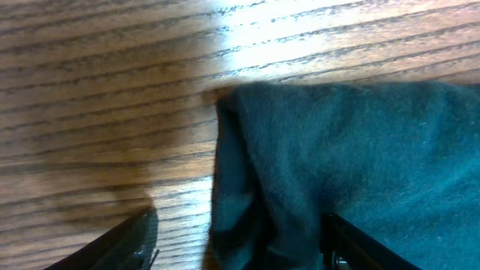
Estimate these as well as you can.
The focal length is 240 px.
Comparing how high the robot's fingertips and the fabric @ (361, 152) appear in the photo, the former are lower.
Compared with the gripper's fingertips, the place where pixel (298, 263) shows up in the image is lower.
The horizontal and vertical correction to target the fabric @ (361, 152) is 4.7 cm right and 2.5 cm up.
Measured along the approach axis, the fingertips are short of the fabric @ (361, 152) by 1.1 cm.
